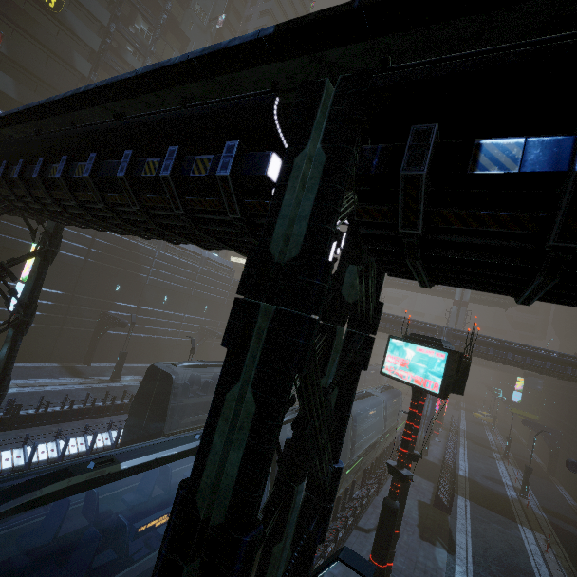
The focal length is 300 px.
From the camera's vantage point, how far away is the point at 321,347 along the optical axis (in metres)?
5.74

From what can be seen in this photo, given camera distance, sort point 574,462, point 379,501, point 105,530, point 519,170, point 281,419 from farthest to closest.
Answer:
point 574,462
point 379,501
point 105,530
point 281,419
point 519,170

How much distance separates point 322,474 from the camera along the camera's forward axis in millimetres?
5139

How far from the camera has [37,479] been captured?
17.6 feet

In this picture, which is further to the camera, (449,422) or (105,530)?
(449,422)

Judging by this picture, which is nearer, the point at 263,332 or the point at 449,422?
the point at 263,332

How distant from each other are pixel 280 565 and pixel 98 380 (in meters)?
24.7

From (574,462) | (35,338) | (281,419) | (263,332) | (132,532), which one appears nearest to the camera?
(281,419)

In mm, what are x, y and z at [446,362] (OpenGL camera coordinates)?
(4918, -2279, -9351)

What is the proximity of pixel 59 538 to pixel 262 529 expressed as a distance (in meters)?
6.14

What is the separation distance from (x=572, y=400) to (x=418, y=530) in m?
28.7

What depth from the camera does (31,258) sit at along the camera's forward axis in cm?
1307

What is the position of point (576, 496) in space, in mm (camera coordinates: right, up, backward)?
(26163, -18887, -27126)

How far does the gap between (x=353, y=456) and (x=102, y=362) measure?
80.7 feet

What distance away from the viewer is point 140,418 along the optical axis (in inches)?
595

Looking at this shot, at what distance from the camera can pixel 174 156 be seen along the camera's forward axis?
16.5ft

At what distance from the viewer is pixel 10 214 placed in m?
14.0

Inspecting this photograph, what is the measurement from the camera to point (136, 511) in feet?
25.5

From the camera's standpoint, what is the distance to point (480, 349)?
27.4 m

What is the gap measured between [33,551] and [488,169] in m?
9.76

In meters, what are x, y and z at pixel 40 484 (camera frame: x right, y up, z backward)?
(-4.24, -3.35, -5.29)

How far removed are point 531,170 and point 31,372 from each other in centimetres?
2992

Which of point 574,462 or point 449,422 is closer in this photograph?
point 574,462
